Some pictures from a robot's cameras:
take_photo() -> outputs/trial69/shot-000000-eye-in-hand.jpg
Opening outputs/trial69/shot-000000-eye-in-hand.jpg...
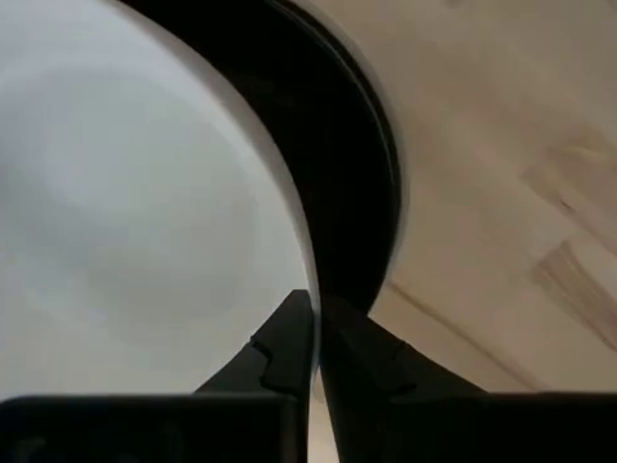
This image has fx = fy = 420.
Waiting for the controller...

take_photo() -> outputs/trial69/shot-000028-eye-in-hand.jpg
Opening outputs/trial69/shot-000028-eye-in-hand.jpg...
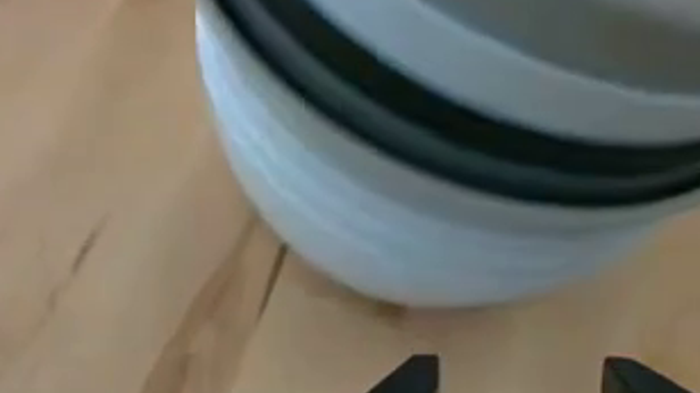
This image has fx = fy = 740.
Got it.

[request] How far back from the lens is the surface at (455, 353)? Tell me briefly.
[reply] It's roughly 24.2 centimeters from the lens.
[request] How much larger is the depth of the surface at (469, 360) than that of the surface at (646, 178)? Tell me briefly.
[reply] Looks like 9.8 centimeters.
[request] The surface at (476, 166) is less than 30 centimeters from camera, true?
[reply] yep
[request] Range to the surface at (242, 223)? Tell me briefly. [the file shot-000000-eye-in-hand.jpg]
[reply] Its depth is about 13.2 centimeters.
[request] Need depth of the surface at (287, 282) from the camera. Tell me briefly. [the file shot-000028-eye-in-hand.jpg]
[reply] Estimated at 24.2 centimeters.
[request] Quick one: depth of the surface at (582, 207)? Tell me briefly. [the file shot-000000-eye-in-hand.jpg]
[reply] Close to 25.6 centimeters.
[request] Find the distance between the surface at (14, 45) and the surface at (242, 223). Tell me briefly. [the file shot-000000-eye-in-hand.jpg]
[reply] About 8.4 centimeters.
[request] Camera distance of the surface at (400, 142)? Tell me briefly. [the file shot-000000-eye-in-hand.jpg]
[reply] 25.8 centimeters, roughly.
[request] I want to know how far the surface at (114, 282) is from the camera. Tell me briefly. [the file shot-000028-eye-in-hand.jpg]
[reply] Looks like 23.1 centimeters.
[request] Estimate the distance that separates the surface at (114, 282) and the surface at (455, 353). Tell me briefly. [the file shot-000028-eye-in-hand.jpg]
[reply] Best guess: 10.9 centimeters.
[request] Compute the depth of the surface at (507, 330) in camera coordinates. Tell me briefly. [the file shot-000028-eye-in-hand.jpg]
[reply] It's about 25.0 centimeters away.
